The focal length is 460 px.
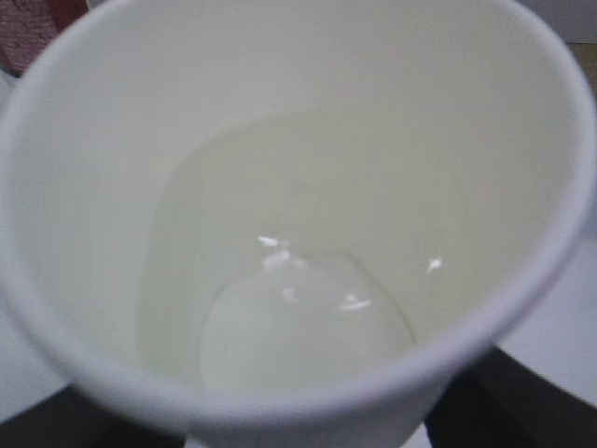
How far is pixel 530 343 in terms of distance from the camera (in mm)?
259

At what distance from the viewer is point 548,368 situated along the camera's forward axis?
24.7cm

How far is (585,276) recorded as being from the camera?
0.931ft

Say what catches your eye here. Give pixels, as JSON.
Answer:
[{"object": "water", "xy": [298, 327]}, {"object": "cup", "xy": [84, 186]}]
